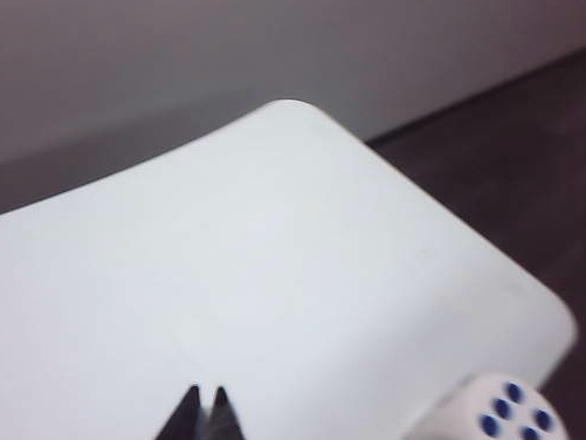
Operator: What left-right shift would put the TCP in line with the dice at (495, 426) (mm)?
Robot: Should be 172 millimeters right.
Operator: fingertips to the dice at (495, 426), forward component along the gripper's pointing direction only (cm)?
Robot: Approximately 18.1 centimeters.
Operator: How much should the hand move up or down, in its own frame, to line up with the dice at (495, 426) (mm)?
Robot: Move 238 millimeters down.
